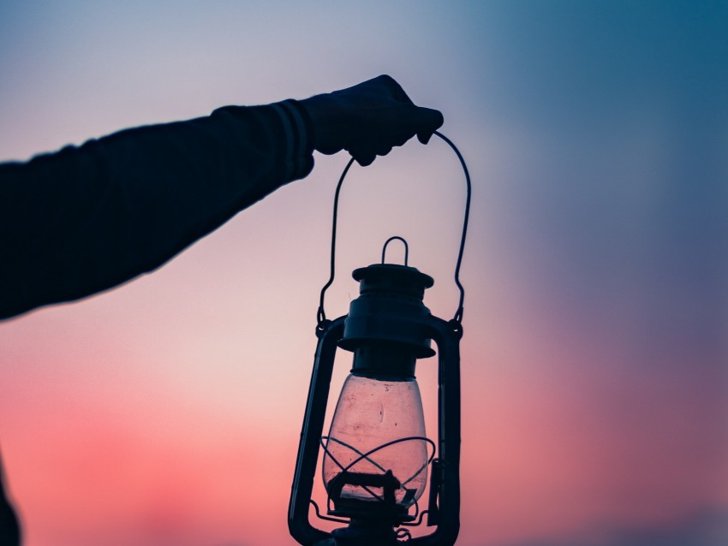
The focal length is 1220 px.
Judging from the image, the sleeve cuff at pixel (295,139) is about 7.3 cm long.
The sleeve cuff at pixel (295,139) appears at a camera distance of 112.8 cm.
